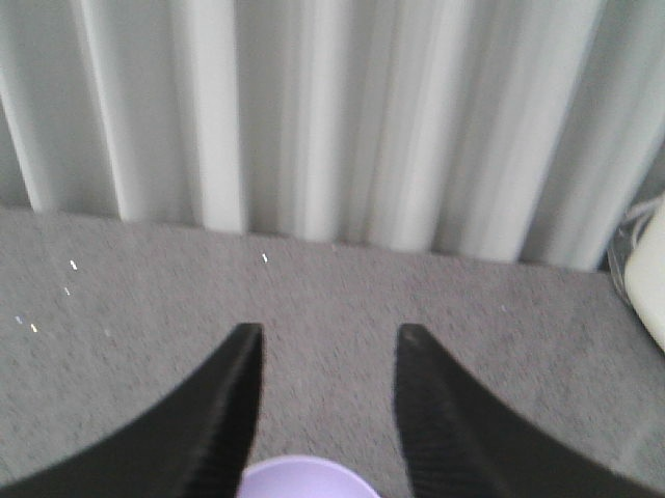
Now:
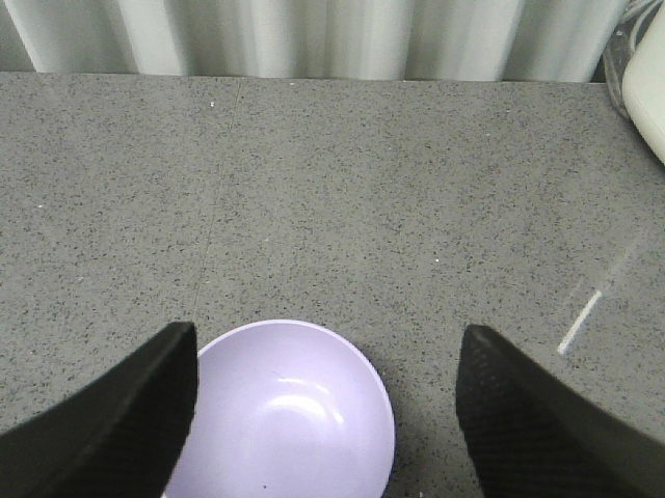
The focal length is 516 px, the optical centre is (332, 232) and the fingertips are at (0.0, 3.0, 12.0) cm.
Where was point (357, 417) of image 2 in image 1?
out of view
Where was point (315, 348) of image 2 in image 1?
[338, 490]
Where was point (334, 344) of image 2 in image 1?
[355, 488]
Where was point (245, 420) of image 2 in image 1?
out of view
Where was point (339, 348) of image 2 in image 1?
[359, 491]
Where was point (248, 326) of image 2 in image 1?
[276, 461]
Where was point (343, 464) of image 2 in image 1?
out of view
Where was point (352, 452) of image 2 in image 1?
out of view
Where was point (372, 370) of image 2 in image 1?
out of view
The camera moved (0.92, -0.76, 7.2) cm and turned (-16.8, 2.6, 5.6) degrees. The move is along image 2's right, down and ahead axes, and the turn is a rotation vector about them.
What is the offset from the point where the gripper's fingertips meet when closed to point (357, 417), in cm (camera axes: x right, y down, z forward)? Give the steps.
Match in image 1: out of view, so can't triangulate
Estimated depth: about 31.9 cm
Right of the camera = (x - centre x) * depth / focal length = (357 - 332) * 31.9 / 516 = 1.5 cm
Down from the camera = (y - centre y) * depth / focal length = (417 - 232) * 31.9 / 516 = 11.4 cm
From the fingertips = (right, down, depth) - fingertips = (1.5, 11.4, 31.9) - (0.0, 3.0, 12.0) = (1.5, 8.4, 19.9) cm
Between the fingers? no
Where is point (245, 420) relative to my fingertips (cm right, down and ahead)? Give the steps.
Match in image 1: out of view, so can't triangulate
Estimated depth: about 33.7 cm
Right of the camera = (x - centre x) * depth / focal length = (245 - 332) * 33.7 / 516 = -5.7 cm
Down from the camera = (y - centre y) * depth / focal length = (420 - 232) * 33.7 / 516 = 12.3 cm
From the fingertips = (right, down, depth) - fingertips = (-5.7, 12.3, 33.7) - (0.0, 3.0, 12.0) = (-5.7, 9.3, 21.7) cm
Between the fingers? no
